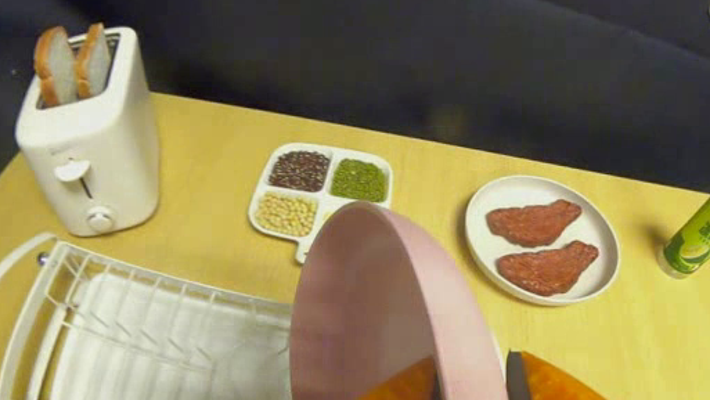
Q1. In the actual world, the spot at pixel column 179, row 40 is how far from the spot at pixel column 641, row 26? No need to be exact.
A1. 68cm.

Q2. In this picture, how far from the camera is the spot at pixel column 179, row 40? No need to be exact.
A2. 59cm.

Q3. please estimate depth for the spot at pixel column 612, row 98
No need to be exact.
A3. 62cm.

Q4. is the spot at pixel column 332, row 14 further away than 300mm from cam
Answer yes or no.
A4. Yes.

